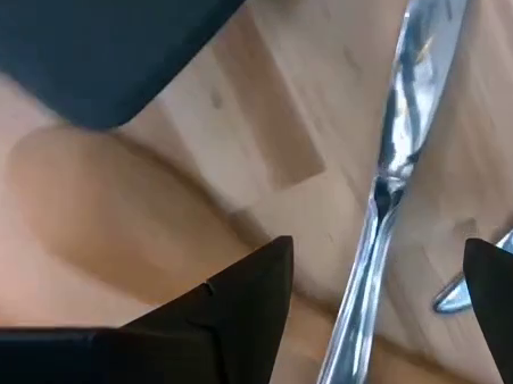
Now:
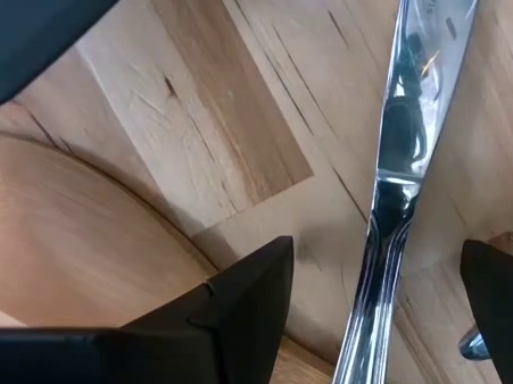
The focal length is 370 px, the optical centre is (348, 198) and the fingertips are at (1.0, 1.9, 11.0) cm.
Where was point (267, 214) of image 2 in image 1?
[287, 199]
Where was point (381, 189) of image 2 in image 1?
[378, 183]
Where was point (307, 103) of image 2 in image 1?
[322, 115]
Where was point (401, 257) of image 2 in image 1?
[389, 238]
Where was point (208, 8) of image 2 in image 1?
[250, 39]
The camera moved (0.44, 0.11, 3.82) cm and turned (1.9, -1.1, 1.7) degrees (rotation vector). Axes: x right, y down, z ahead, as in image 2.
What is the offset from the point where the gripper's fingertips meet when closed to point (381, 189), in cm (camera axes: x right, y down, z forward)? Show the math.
Match in image 1: (378, 183)
Lens distortion: small
Without the rotation = (378, 183) rotated by (-1.9, 1.1, -1.7) degrees = (385, 194)
Disparity in y = 194 - 189 = 5 px, too small to triangulate
Estimated depth ≈ 11.1 cm
Right of the camera = (x - centre x) × depth / focal length = (381 - 348) × 11.1 / 370 = 1.0 cm
Down from the camera = (y - centre y) × depth / focal length = (189 - 198) × 11.1 / 370 = -0.3 cm
From the fingertips = (right, down, depth) - fingertips = (1.0, -0.3, 11.1) - (1.0, 1.9, 11.0) = (0.0, -2.2, 0.1) cm
Between the fingers? no
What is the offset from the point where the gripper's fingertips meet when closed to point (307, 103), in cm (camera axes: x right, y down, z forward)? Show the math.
Match in image 1: (322, 115)
Lens distortion: small
Without the rotation = (322, 115) rotated by (-1.9, 1.1, -1.7) degrees = (327, 129)
Disparity in y = 129 - 103 = 26 px
Pixels from centre = 129 - 198 = -69 px
Depth = (focal length × move down - pixels from centre × move ahead) / disparity = (370 × 0.11 - (-69) × 3.82) / 26 = (40.7 - (-263.58)) / 26 = 304.28 / 26 = 11.7 cm
Right of the camera = (x - centre x) × depth / focal length = (307 - 348) × 11.7 / 370 = -1.3 cm
Down from the camera = (y - centre y) × depth / focal length = (103 - 198) × 11.7 / 370 = -3.0 cm
From the fingertips = (right, down, depth) - fingertips = (-1.3, -3.0, 11.7) - (1.0, 1.9, 11.0) = (-2.3, -4.9, 0.7) cm
Between the fingers? no
